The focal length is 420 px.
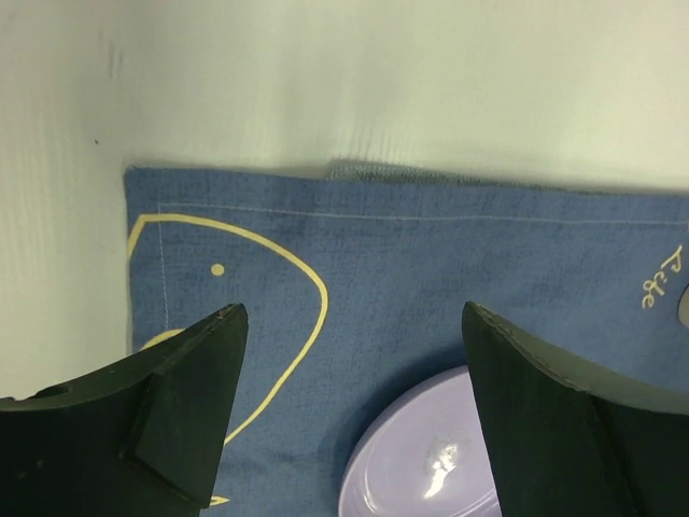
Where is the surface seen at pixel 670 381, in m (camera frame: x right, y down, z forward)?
(0.307, 0.117, 0.398)

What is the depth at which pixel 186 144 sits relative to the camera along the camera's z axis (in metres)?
0.199

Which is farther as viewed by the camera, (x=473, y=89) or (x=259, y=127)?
(x=473, y=89)

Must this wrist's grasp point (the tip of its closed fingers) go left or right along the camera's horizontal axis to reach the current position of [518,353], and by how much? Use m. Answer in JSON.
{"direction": "right", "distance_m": 0.038}

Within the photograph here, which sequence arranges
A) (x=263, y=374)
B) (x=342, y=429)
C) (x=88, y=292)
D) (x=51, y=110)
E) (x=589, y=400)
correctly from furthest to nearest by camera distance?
(x=342, y=429), (x=263, y=374), (x=88, y=292), (x=51, y=110), (x=589, y=400)

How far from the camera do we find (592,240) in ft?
0.970

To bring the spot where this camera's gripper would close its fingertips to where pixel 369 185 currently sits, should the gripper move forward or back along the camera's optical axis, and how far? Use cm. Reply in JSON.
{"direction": "forward", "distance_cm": 7.8}

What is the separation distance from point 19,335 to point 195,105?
14.6 centimetres

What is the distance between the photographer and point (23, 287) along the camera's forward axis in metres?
0.201

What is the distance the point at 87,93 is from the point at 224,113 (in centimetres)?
5.7

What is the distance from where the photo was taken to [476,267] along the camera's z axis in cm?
27.5

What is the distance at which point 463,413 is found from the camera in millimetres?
323

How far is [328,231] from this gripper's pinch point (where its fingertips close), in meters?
0.091

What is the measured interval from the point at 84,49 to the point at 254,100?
72mm

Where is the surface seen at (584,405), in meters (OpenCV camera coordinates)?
(0.039, 0.024, 0.069)

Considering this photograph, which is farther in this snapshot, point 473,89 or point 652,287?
point 652,287

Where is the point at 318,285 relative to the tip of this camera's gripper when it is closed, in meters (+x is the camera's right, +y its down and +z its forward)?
(-0.019, -0.004, 0.094)

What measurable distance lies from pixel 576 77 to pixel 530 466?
23.7cm

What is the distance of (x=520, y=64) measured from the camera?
0.762 ft

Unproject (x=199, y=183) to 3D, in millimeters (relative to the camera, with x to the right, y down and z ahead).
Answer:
(-74, -37, 206)

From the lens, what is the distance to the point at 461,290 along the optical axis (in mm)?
278

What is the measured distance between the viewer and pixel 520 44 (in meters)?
0.228

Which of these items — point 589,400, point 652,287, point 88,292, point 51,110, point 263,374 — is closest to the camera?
point 589,400

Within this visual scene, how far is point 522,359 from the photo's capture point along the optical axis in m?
0.094

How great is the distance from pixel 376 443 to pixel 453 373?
7.6 centimetres

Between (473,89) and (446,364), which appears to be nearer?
(473,89)

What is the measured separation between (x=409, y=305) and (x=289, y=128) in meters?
0.131
